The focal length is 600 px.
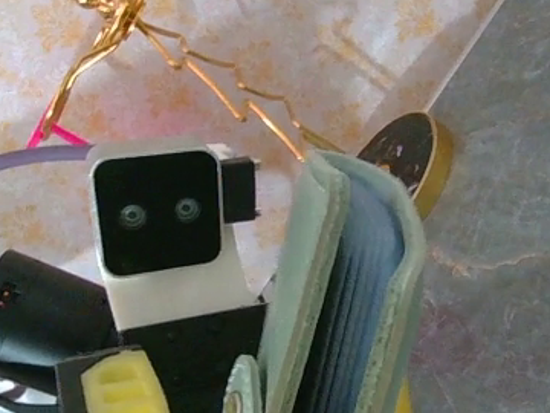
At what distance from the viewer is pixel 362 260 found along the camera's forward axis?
0.285 ft

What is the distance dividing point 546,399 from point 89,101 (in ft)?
1.663

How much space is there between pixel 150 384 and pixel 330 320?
0.271 ft

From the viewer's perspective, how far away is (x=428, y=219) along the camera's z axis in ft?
1.666

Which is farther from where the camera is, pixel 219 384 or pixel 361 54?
pixel 361 54

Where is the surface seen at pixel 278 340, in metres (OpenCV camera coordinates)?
(0.001, 0.021, 0.093)

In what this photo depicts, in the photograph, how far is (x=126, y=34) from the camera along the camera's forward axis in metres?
0.486

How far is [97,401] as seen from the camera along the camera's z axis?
5.80 inches

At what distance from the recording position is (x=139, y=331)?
0.193m

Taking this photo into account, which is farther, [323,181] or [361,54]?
[361,54]

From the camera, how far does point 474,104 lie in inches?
21.13

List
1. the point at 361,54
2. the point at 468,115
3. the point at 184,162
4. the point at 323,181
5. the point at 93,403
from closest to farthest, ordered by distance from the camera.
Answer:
the point at 323,181 < the point at 93,403 < the point at 184,162 < the point at 468,115 < the point at 361,54

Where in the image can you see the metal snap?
(236,403)

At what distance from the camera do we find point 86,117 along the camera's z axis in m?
0.631

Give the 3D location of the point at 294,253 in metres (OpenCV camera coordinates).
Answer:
(0.003, 0.007, 0.093)

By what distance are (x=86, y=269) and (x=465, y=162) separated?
1.389ft

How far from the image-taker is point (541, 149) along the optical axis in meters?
0.431

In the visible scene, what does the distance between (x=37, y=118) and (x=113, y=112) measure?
7.6cm
